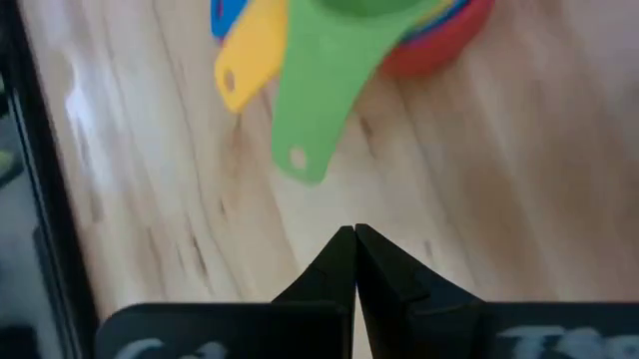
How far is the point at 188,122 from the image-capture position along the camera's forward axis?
0.786 ft

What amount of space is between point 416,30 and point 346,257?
85mm

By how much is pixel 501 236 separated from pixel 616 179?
5.1cm

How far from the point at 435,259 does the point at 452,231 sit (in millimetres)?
17

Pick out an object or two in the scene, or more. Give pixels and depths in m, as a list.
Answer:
- green handle [311, 110]: 0.129 m

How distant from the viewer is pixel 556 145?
0.476 feet

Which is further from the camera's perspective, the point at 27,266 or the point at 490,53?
the point at 27,266

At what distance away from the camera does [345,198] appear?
189mm

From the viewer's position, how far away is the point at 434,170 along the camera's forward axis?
16.8cm

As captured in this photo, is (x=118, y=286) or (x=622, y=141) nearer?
(x=622, y=141)

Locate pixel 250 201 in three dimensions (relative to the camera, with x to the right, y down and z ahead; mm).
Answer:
(-49, 13, 218)

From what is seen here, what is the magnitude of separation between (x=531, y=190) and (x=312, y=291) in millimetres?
134

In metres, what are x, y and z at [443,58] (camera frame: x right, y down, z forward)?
(0.058, -0.060, 0.155)

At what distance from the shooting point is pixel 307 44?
120mm

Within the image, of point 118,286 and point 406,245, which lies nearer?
point 406,245

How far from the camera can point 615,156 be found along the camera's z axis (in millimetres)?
136

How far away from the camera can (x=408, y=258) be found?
0.077 m

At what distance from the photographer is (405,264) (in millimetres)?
74
